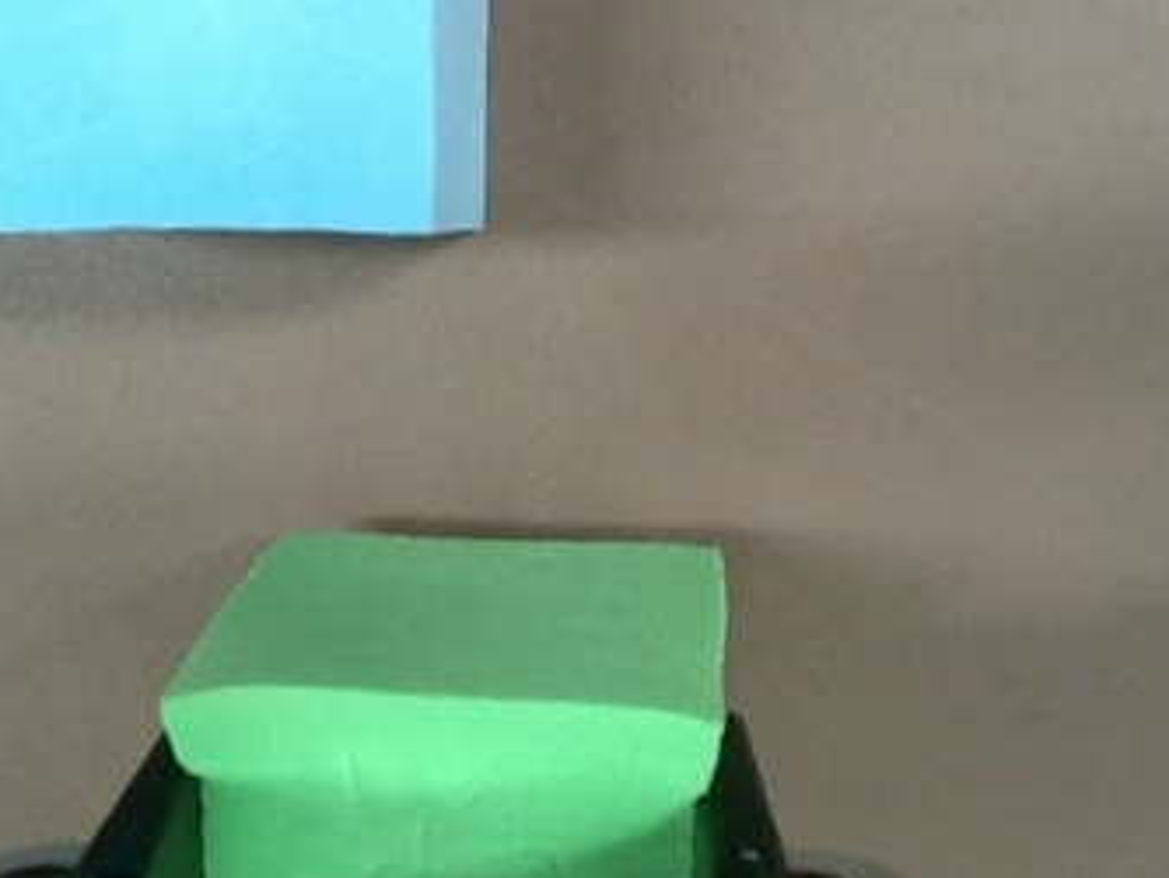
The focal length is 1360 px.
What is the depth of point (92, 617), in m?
0.213
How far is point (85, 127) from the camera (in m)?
0.146
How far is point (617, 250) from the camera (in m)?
0.203
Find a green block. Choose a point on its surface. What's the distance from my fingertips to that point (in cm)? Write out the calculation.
Where the fingertips would meet: at (454, 831), depth: about 16.4 cm
Green block: at (446, 739), depth: about 13.4 cm
Forward = object depth - fingertip depth = 13.4 - 16.4 = -3.0 cm
Right of the fingertips: about 0.1 cm
Down from the fingertips: about -2.1 cm
Total distance = sqrt(forward^2 + right^2 + down^2) = sqrt((-3.0)^2 + 0.1^2 + (-2.1)^2) = 3.7 cm
